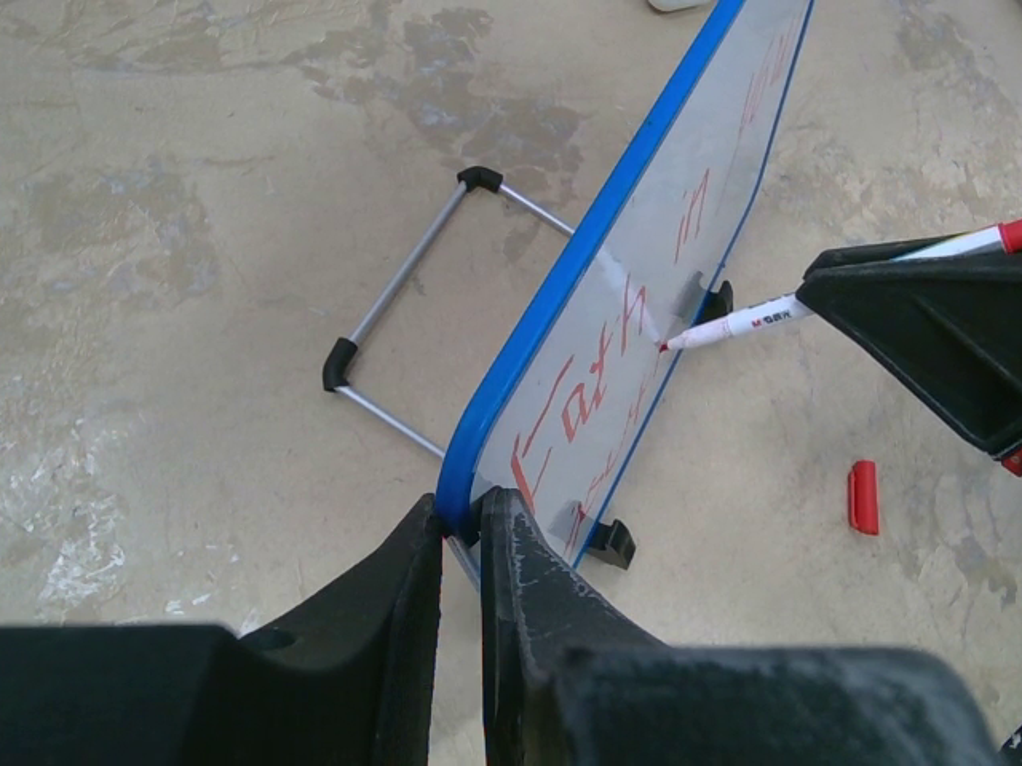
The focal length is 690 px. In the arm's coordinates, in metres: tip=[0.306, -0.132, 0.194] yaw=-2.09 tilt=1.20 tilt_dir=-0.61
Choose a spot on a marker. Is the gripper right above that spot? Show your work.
Marker: at (1005, 238)
Going straight down, the gripper lands at: (394, 574)
Offset right in the picture ≈ 0.161 m
Offset up in the picture ≈ 0.086 m
Picture right, in the arm's axes = (cos(yaw), sin(yaw)) = (cos(-2.09), sin(-2.09)) = (-0.496, -0.868)
Picture up, in the arm's axes = (-sin(yaw), cos(yaw)) = (0.868, -0.496)
Move = offset right * picture right + offset up * picture up = 0.161 * (-0.496, -0.868) + 0.086 * (0.868, -0.496) = (-0.005, -0.182) m
Goal = tip + move = (0.306, -0.132) + (-0.005, -0.182) = (0.301, -0.314) m
Distance to move = sqrt((-0.005)^2 + (-0.182)^2) = 0.182 m
Lined up (within 0.02 m)? 0.182 >= 0.02, so no
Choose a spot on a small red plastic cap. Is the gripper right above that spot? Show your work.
Small red plastic cap: at (864, 511)
Going straight down, the gripper lands at: (394, 574)
Offset right in the picture ≈ 0.259 m
Offset up in the picture ≈ 0.040 m
Picture right, in the arm's axes = (cos(yaw), sin(yaw)) = (cos(-2.09), sin(-2.09)) = (-0.496, -0.868)
Picture up, in the arm's axes = (-sin(yaw), cos(yaw)) = (0.868, -0.496)
Move = offset right * picture right + offset up * picture up = 0.259 * (-0.496, -0.868) + 0.040 * (0.868, -0.496) = (-0.094, -0.245) m
Goal = tip + move = (0.306, -0.132) + (-0.094, -0.245) = (0.212, -0.377) m
Distance to move = sqrt((-0.094)^2 + (-0.245)^2) = 0.262 m
Lined up (within 0.02 m)? 0.262 >= 0.02, so no
